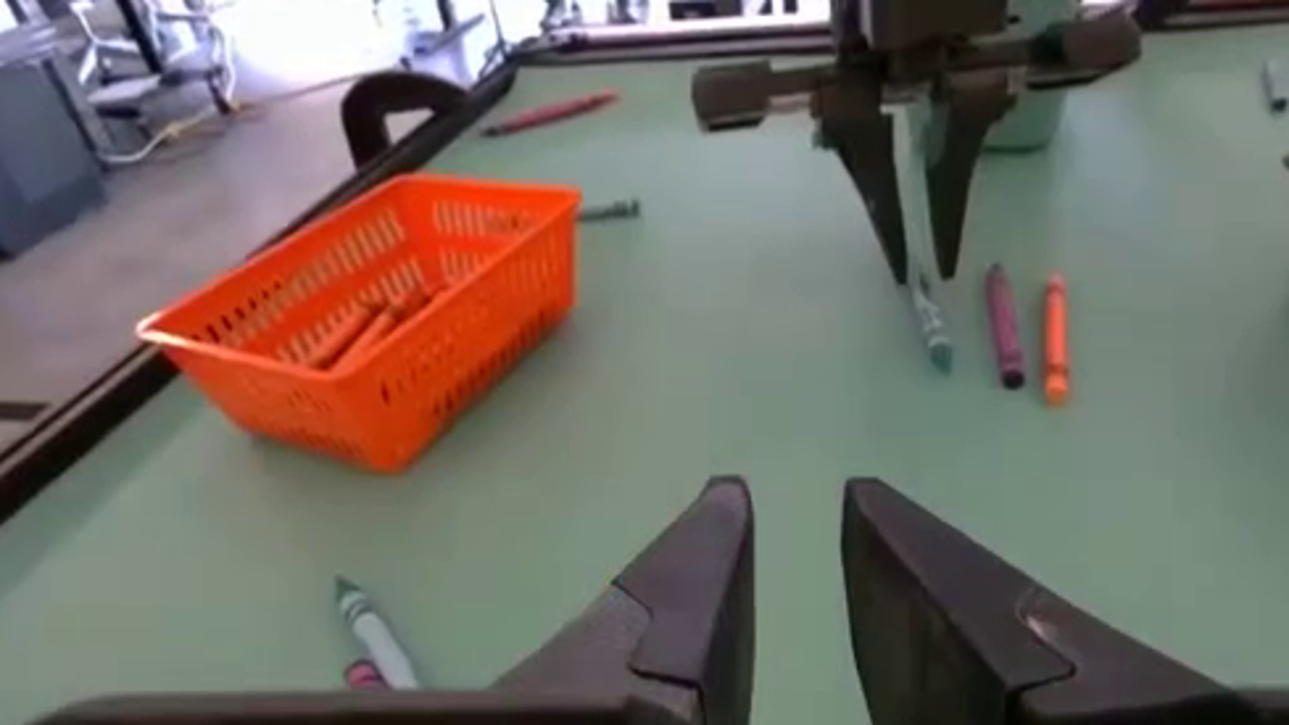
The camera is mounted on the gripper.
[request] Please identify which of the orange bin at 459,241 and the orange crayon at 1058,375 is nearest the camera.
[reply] That would be the orange crayon.
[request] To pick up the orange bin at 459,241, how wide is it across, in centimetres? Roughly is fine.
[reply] My estimate is 17 centimeters.
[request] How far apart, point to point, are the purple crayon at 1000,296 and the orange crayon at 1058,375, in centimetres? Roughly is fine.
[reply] Around 6 centimeters.
